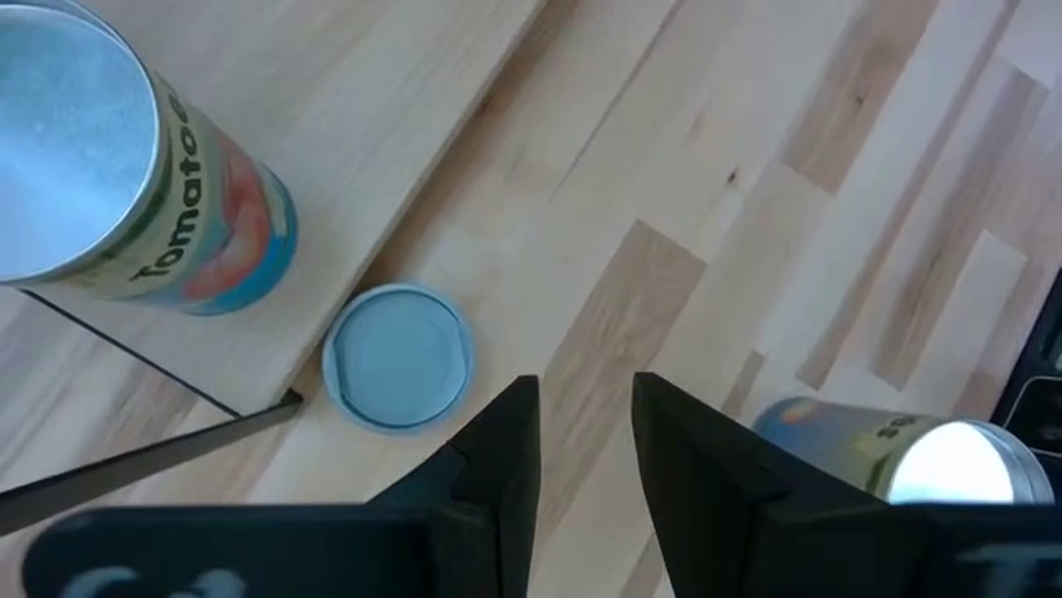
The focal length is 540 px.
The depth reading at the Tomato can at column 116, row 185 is 12.3 cm.
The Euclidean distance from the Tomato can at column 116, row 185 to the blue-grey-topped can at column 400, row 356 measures 13.3 cm.
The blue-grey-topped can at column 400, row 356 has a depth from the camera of 24.0 cm.
